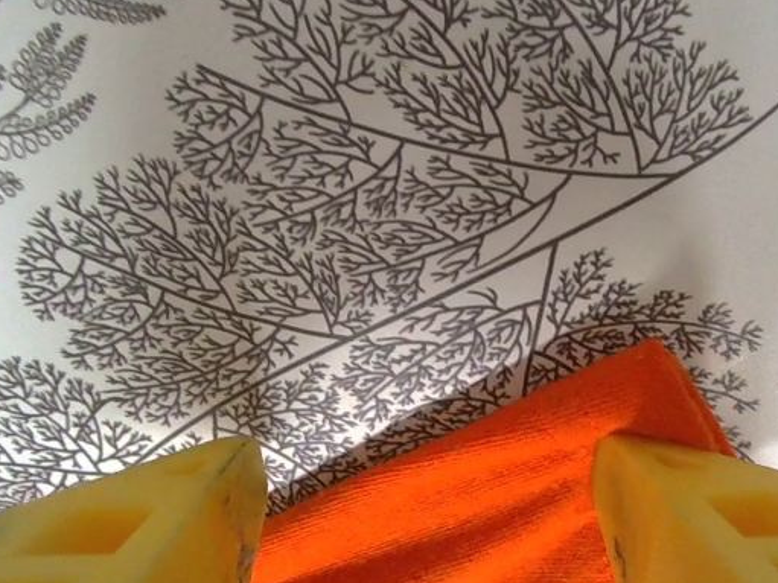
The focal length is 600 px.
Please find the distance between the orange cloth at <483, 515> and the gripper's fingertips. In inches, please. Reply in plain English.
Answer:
It measures 0.5 inches.
